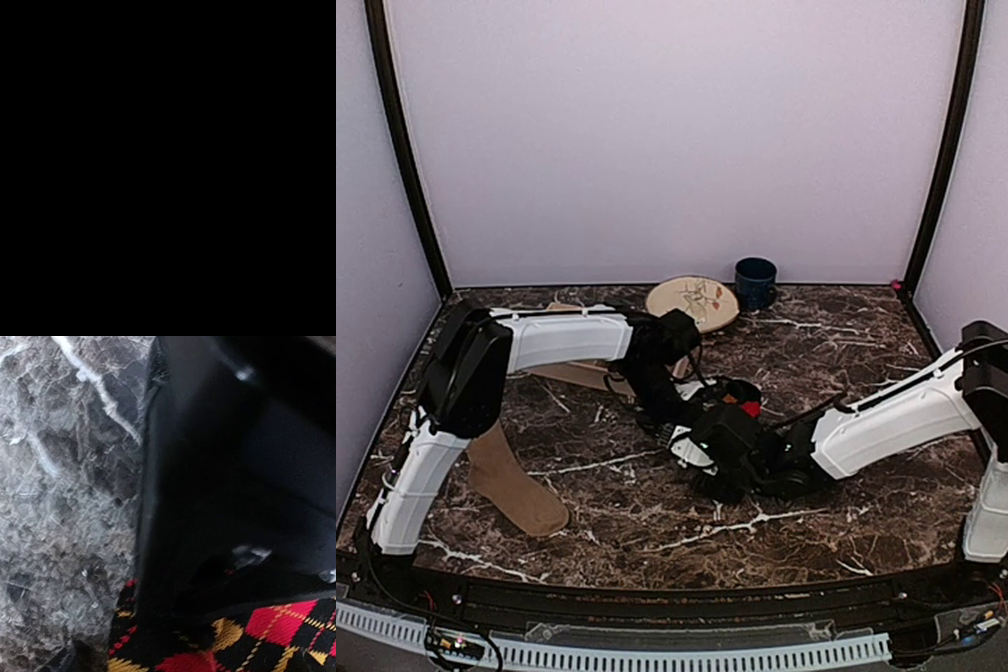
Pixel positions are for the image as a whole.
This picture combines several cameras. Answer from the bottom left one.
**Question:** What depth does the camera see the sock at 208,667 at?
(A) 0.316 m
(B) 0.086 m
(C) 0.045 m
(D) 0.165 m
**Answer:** B

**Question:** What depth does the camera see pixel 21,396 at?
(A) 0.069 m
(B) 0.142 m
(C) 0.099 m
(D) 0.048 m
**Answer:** C

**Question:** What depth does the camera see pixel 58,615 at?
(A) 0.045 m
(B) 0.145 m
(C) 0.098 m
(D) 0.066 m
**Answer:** C

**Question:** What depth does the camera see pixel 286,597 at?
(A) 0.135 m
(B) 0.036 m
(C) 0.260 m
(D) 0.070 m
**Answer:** D

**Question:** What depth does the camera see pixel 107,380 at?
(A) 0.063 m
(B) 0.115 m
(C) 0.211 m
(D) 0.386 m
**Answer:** B

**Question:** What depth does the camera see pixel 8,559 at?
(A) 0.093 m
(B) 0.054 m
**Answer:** A

